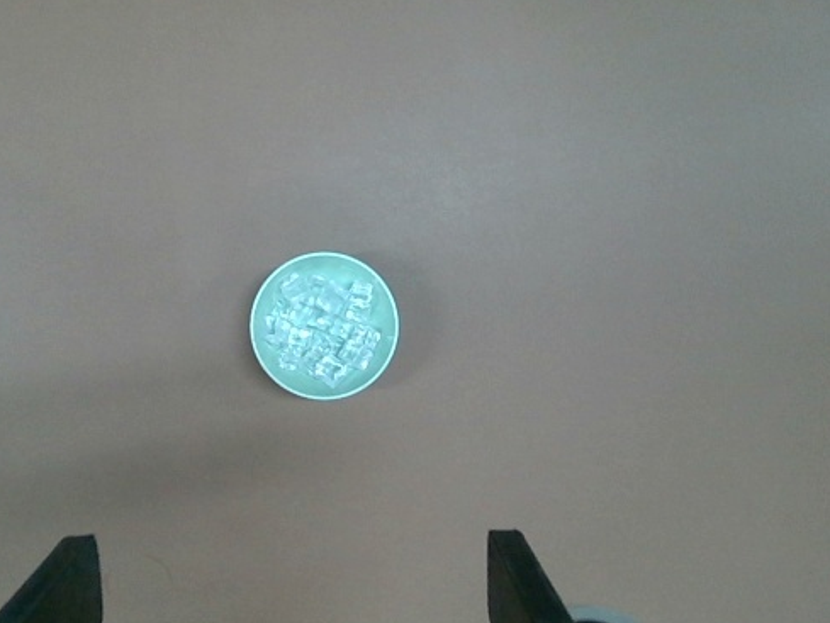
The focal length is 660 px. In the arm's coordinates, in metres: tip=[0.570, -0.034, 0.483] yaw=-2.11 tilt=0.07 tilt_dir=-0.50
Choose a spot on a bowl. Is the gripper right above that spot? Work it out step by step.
Bowl: at (274, 367)
Spot straight below the gripper: (324, 345)
Gap right in the picture ≈ -0.046 m
Gap up in the picture ≈ -0.019 m
Picture right, in the arm's axes = (cos(yaw), sin(yaw)) = (cos(-2.11), sin(-2.11)) = (-0.513, -0.858)
Picture up, in the arm's axes = (-sin(yaw), cos(yaw)) = (0.858, -0.513)
Move = gap right × picture right + gap up × picture up = -0.046 × (-0.513, -0.858) + (-0.019) × (0.858, -0.513) = (0.007, 0.049) m
Goal = tip + move = (0.570, -0.034) + (0.007, 0.049) = (0.577, 0.015) m
Length of the move = √(0.007² + 0.049²) = 0.049 m
Lined up (within 0.02 m)? 0.049 ≥ 0.02, so no
